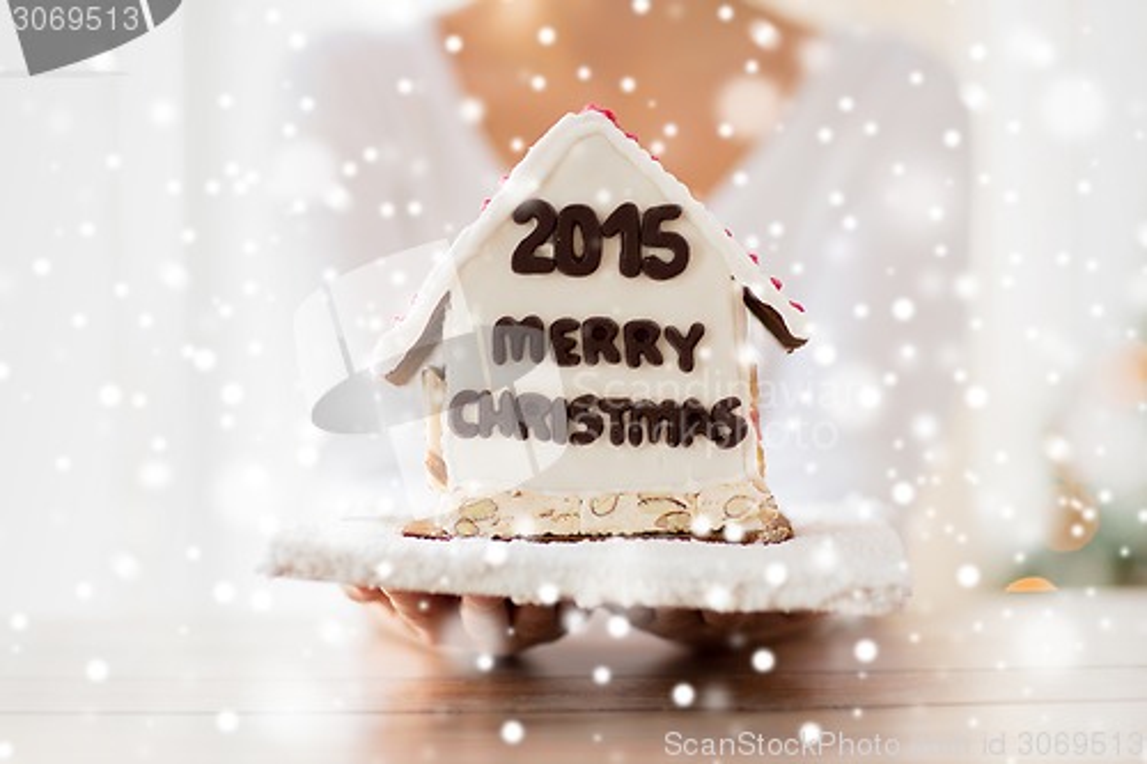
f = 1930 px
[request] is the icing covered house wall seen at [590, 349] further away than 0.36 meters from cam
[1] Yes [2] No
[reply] 1
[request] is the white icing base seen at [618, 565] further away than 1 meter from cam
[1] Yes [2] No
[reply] 2
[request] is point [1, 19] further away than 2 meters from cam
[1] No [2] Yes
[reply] 1
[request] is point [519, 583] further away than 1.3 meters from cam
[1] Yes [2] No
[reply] 2
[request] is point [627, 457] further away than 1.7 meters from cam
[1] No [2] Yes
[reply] 1
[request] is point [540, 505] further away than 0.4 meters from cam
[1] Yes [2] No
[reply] 1
